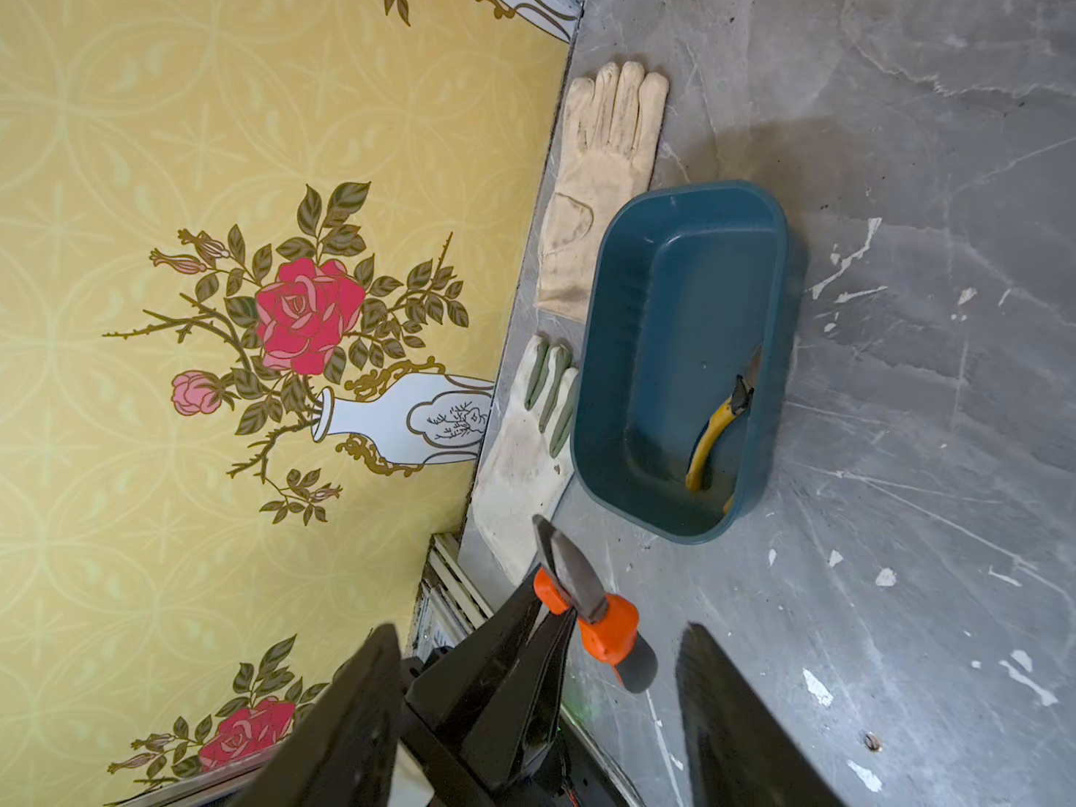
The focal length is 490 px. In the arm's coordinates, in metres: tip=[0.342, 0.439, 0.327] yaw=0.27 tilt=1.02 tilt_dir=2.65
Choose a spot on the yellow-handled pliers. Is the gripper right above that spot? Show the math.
Yellow-handled pliers: pixel (735, 406)
Spot straight below the gripper: (937, 525)
Offset right in the image ≈ -0.110 m
Offset up in the image ≈ 0.074 m
Image right, in the arm's axes = (cos(yaw), sin(yaw)) = (cos(0.27), sin(0.27)) = (0.964, 0.267)
Image up, in the arm's axes = (-sin(yaw), cos(yaw)) = (-0.267, 0.964)
Move = offset right × image right + offset up × image up = -0.110 × (0.964, 0.267) + 0.074 × (-0.267, 0.964) = (-0.126, 0.042) m
Target = tip + move = (0.342, 0.439) + (-0.126, 0.042) = (0.216, 0.481) m
Length of the move = √((-0.126)² + 0.042²) = 0.133 m
Lined up (within 0.02 m)? 0.133 ≥ 0.02, so no
